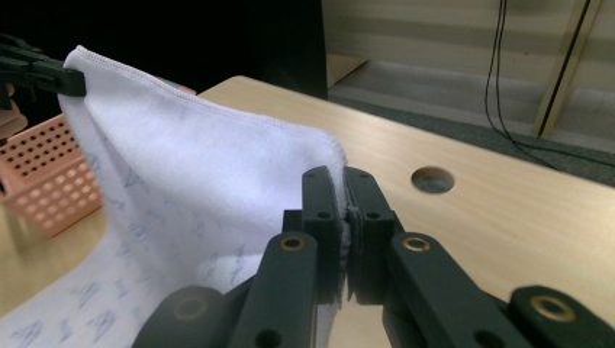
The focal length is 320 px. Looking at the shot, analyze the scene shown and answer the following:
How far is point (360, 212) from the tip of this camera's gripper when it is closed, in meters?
0.033

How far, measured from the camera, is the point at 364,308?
279 mm

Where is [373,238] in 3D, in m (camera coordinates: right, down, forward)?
(0.016, 0.016, 0.076)

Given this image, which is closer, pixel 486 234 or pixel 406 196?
pixel 486 234

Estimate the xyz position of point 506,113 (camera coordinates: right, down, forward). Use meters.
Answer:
(0.930, -0.278, 1.457)

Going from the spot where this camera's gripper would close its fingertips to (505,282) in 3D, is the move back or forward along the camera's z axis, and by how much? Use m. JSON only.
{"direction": "forward", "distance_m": 0.160}

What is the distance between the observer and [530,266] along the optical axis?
11.01 inches

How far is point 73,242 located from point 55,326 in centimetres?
13.7

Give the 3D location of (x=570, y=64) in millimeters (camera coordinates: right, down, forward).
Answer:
(943, -390, 1119)

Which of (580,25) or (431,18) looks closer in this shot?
(580,25)

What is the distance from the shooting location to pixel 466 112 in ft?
5.064

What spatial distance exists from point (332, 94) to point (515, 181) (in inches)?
67.03

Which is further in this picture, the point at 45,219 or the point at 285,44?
the point at 285,44

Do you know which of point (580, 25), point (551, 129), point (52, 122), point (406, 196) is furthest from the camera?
point (551, 129)

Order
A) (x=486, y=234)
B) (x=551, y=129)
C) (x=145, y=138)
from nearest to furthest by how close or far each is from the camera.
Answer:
(x=145, y=138) → (x=486, y=234) → (x=551, y=129)

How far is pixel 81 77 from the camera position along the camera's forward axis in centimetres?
26.7

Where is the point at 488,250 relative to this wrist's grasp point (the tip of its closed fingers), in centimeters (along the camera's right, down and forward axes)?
(16.4, 6.7, 18.6)

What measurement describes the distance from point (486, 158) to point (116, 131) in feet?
1.307

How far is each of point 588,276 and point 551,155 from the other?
123.4cm

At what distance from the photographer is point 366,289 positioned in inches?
3.08

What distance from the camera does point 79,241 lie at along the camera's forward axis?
1.368 feet

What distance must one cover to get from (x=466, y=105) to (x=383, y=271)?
1743mm

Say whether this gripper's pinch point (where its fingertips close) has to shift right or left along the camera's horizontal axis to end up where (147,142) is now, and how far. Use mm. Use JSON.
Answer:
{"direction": "left", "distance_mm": 119}

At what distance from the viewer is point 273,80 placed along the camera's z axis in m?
1.354

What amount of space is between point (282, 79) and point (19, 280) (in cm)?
115.6

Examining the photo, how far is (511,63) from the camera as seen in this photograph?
48.98 inches

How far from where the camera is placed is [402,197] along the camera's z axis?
0.368m
